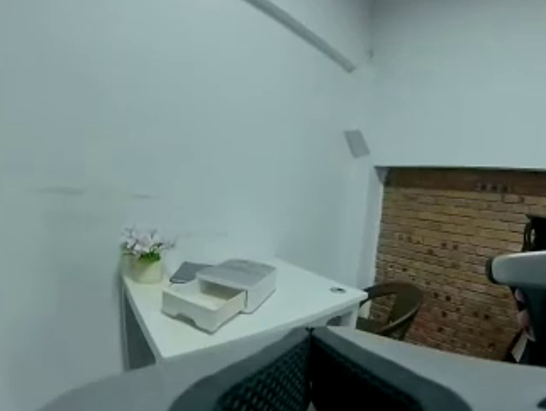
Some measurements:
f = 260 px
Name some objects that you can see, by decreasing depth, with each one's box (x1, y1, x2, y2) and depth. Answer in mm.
brown chair: [356, 282, 424, 340]; 1429 mm
potted flower plant: [120, 228, 173, 284]; 753 mm

